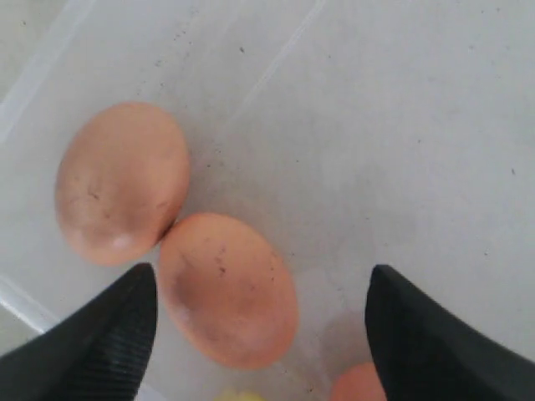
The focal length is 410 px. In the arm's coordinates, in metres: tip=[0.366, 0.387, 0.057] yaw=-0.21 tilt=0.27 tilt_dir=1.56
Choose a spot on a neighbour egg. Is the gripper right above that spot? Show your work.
Neighbour egg: pixel (121, 180)
Spot straight below the gripper: (265, 281)
Offset right in the image ≈ -0.046 m
Offset up in the image ≈ 0.031 m
Image right, in the arm's axes = (cos(yaw), sin(yaw)) = (cos(-0.21), sin(-0.21)) = (0.978, -0.208)
Image up, in the arm's axes = (-sin(yaw), cos(yaw)) = (0.208, 0.978)
Move = offset right × image right + offset up × image up = -0.046 × (0.978, -0.208) + 0.031 × (0.208, 0.978) = (-0.039, 0.040) m
Goal = tip + move = (0.366, 0.387) + (-0.039, 0.040) = (0.327, 0.427) m
Length of the move = √((-0.039)² + 0.040²) = 0.056 m
Lined up (within 0.02 m)? 0.056 ≥ 0.02, so no
